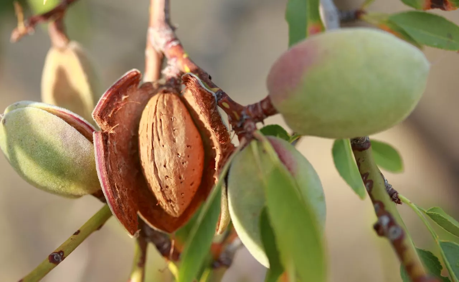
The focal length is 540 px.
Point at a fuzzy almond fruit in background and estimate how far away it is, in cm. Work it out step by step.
Position in the image: (348, 82)
Edges: (269, 93), (427, 71)
Size in pixels = sqrt((427 - 269)^2 + (93 - 71)^2) = 160 px
Real size: about 4.1 cm
Depth = focal length * real size / size in pixels = 540 * 4.1 / 160 = 13.8 cm
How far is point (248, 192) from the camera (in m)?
0.148
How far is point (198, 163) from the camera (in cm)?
18.6
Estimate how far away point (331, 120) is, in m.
0.139
